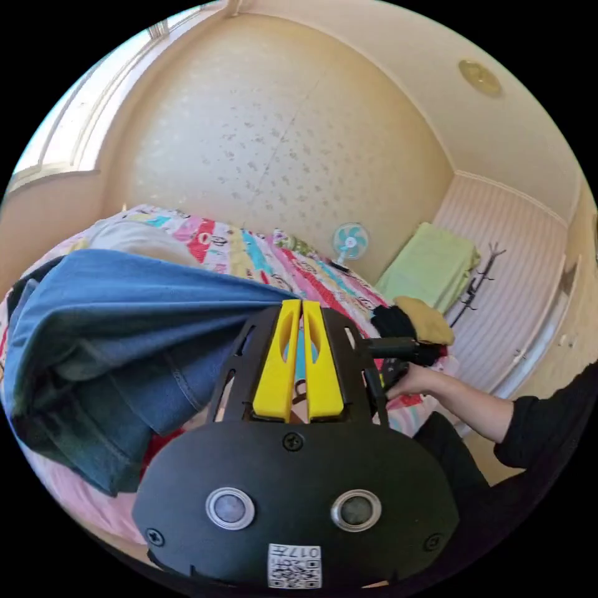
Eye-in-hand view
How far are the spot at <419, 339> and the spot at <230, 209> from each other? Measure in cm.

170.7 centimeters

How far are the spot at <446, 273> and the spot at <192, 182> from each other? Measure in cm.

292.9 centimeters

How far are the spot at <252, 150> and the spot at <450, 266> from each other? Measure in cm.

254.1 centimeters

